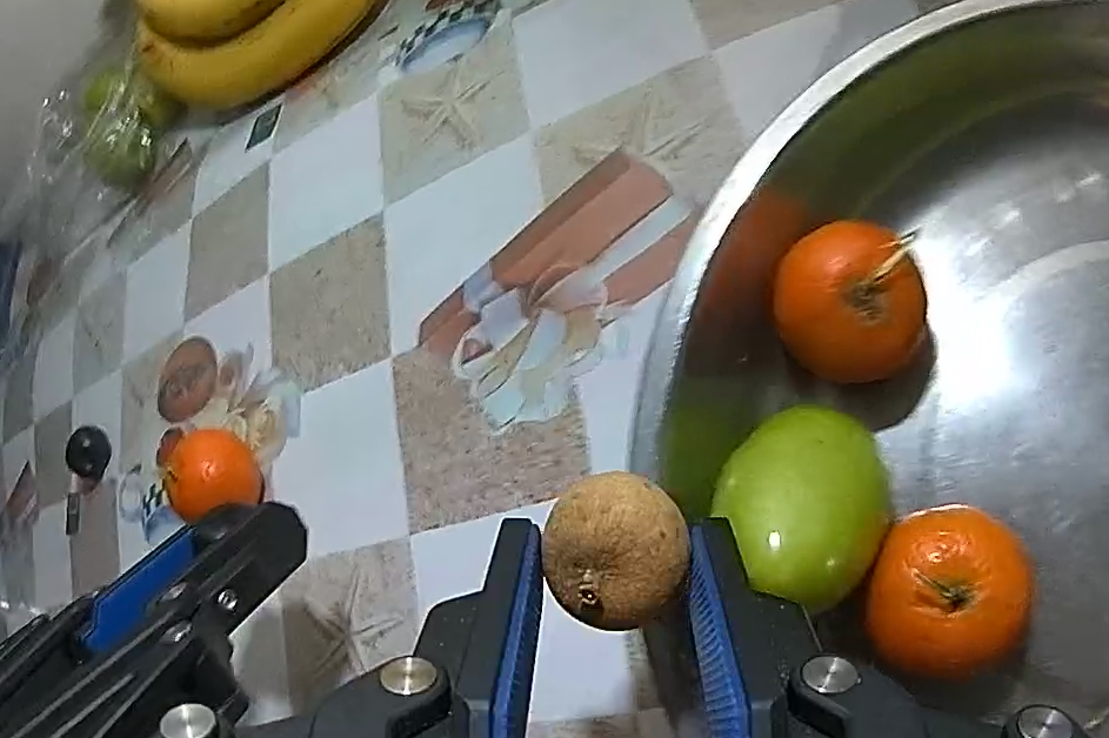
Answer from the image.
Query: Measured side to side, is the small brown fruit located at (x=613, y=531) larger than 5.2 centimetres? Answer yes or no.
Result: no
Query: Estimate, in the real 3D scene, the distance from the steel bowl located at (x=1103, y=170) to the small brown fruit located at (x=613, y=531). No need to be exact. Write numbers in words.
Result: sixteen centimetres
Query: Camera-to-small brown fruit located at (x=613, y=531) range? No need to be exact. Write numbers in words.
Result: eleven centimetres
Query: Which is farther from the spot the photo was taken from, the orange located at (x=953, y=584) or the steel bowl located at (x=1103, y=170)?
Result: the steel bowl
